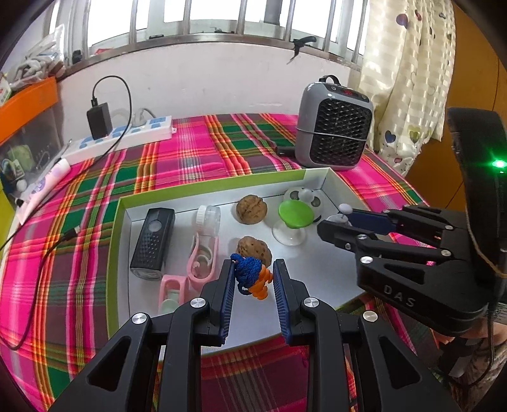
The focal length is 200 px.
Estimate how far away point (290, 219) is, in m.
0.166
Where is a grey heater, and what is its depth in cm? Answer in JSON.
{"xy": [335, 115], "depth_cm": 21.6}
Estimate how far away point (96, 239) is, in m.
0.159
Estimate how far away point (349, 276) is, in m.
0.163
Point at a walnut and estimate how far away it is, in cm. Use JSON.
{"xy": [250, 209], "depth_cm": 18.1}
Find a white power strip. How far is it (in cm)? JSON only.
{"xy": [159, 129], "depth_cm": 30.1}
